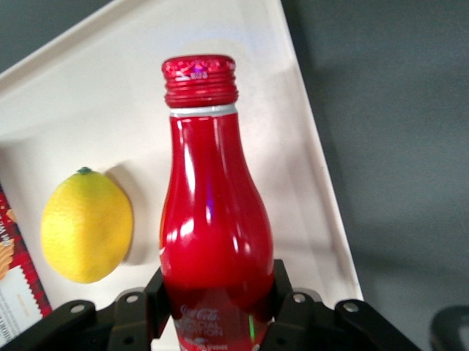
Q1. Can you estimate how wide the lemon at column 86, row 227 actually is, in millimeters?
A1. 64mm

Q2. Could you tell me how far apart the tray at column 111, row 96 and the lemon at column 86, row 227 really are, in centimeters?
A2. 9.3cm

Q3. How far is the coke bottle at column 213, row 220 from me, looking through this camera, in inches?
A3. 4.3in

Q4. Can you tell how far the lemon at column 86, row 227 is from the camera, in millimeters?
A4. 175mm

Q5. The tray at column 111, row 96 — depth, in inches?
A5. 7.8in

